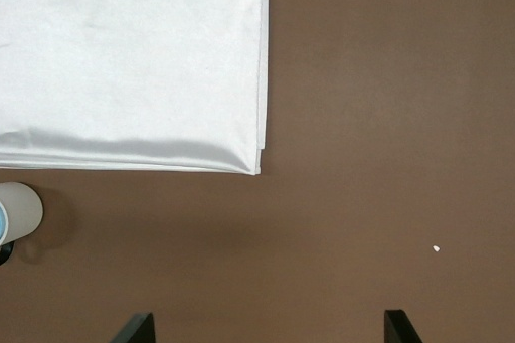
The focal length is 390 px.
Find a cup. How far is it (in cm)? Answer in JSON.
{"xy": [7, 208], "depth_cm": 52.6}
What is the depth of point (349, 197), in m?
0.604
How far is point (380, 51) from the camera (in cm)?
58.0
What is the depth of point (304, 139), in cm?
59.5
